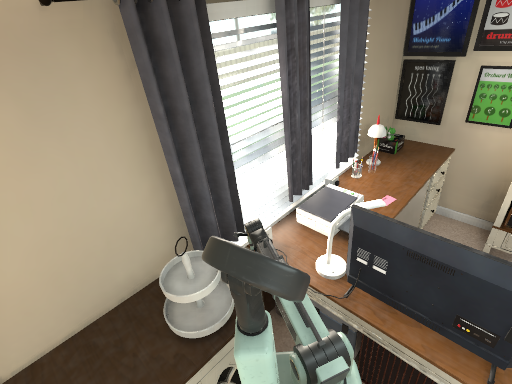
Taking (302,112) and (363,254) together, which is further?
(302,112)

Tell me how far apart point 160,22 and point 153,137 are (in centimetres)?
43.9

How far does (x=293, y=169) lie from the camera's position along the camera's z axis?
1.820m

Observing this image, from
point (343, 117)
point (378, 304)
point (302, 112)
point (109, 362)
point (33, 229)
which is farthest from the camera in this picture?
point (343, 117)

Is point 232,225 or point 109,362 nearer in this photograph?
point 109,362

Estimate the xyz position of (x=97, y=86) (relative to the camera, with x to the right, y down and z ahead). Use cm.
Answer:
(-55.9, -37.2, 101.9)

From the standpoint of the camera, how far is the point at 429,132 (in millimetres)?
2814

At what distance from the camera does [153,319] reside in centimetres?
124.8

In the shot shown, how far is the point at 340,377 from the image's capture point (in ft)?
2.714

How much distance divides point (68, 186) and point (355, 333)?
1.712 meters

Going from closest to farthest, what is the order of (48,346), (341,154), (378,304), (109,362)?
(109,362), (48,346), (378,304), (341,154)

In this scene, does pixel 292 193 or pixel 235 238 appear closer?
pixel 235 238

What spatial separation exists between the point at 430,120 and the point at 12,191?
3120mm

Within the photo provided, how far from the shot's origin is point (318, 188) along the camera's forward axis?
7.501 ft

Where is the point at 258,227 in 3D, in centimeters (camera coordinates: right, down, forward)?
(1.1, 15.1, 122.7)

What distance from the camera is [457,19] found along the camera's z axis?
228.9cm

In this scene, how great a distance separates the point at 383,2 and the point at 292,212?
171.7cm

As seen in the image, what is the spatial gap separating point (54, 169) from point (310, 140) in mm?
1359

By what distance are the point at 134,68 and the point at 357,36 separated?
1373 millimetres

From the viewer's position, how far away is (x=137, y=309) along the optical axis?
51.20 inches

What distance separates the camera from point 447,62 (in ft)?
8.039

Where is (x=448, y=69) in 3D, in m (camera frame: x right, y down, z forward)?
(1.647, -1.048, 2.473)

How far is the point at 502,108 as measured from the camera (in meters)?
2.334
